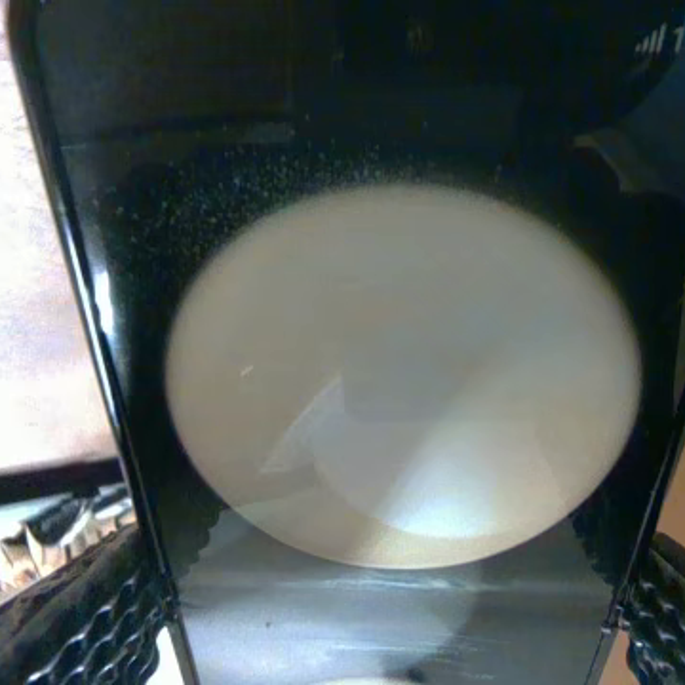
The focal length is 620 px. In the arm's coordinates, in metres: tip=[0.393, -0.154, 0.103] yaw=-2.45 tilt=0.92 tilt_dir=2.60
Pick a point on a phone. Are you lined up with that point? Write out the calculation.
Phone: pixel (246, 124)
Where the gripper would land, going straight down: (399, 561)
Error right in the picture: about 0.003 m
Error up in the picture: about 0.048 m
Picture right, in the arm's axes = (cos(yaw), sin(yaw)) = (cos(-2.45), sin(-2.45)) = (-0.770, -0.638)
Picture up, in the arm's axes = (-sin(yaw), cos(yaw)) = (0.638, -0.770)
Move = error right * picture right + error up * picture up = 0.003 * (-0.770, -0.638) + 0.048 * (0.638, -0.770) = (0.028, -0.039) m
Target = tip + move = (0.393, -0.154) + (0.028, -0.039) = (0.421, -0.193) m
Length of the move = sqrt(0.028^2 + (-0.039)^2) = 0.048 m
Lined up (within 0.02 m)? 0.048 >= 0.02, so no
